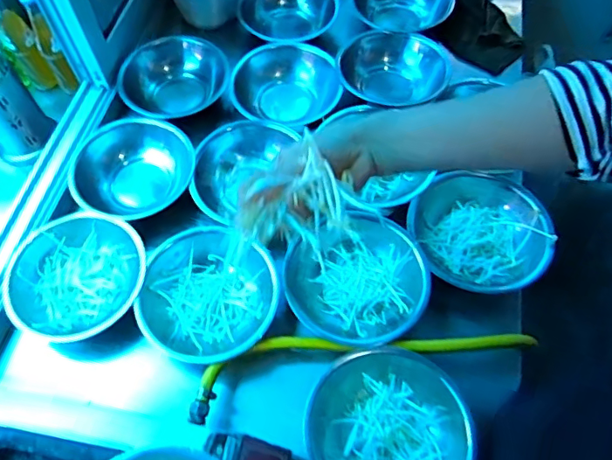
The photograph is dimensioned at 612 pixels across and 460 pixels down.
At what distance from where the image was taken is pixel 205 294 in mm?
662

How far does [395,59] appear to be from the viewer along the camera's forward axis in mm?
872

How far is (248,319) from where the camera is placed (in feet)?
2.122

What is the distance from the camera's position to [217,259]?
0.693 meters

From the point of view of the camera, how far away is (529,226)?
684 mm

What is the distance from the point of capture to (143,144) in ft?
2.515

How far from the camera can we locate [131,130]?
29.34 inches

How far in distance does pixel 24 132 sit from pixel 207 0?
40.1 centimetres

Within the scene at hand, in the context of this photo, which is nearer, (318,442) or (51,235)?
(318,442)

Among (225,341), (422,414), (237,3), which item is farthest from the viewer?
(237,3)

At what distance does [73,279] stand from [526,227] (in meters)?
0.628

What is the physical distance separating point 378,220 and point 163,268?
306mm

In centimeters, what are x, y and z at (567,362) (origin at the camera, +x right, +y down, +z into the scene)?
(74.5, 37.9, 144.5)

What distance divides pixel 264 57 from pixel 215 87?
0.106 m

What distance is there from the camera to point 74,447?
471 mm

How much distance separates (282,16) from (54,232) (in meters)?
0.586

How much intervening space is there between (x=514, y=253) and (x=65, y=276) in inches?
24.70

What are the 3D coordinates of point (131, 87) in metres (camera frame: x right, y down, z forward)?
(-0.286, -0.234, 0.783)

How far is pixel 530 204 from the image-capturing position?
0.698 meters

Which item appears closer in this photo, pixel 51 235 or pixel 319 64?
pixel 51 235

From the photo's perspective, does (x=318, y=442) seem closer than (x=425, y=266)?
Yes

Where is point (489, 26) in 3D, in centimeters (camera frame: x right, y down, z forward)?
(33.1, -36.8, 91.0)

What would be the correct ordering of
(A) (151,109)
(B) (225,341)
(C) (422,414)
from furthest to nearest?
(A) (151,109), (B) (225,341), (C) (422,414)
